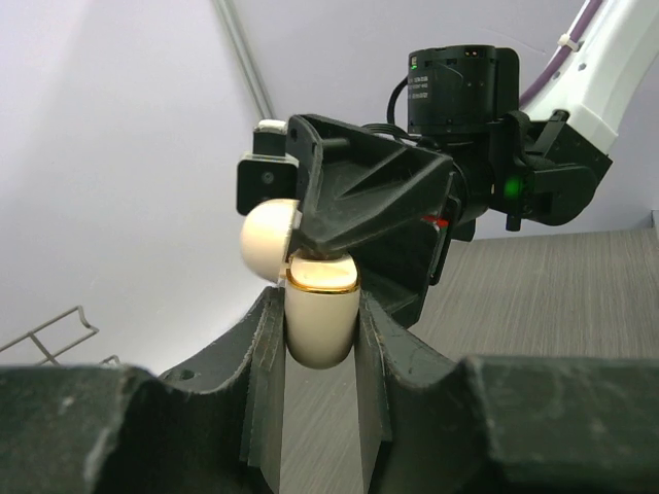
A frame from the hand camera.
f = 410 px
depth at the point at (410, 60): 0.26 meters.
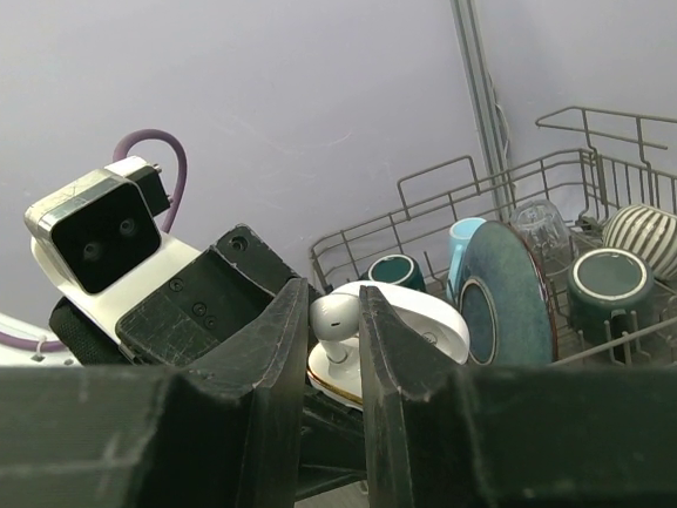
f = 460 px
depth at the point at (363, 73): 0.75 meters.
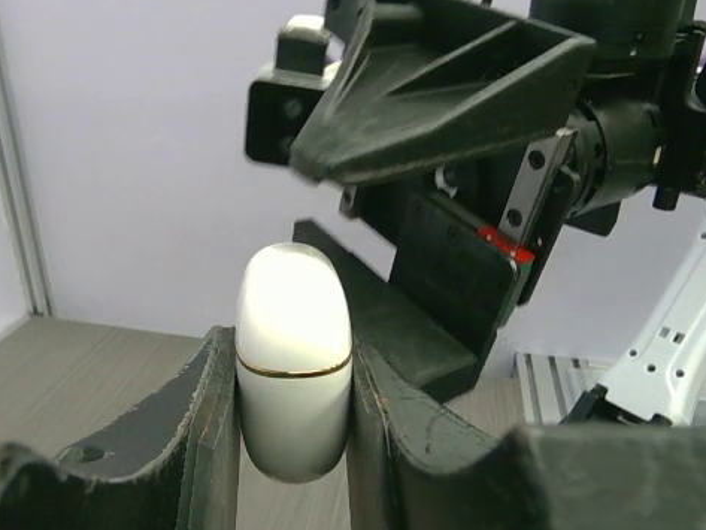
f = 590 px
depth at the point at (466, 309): 0.20 meters.
